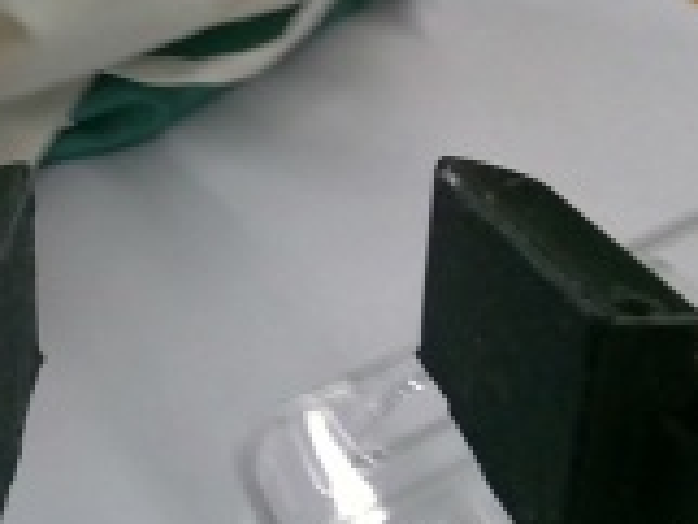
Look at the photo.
please estimate depth for the spot seen at (453, 513) 26.2 cm
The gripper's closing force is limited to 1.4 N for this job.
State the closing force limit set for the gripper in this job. 1.4 N
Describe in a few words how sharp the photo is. Blurry and low-resolution
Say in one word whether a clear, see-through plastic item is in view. Yes
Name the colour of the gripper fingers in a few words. Black
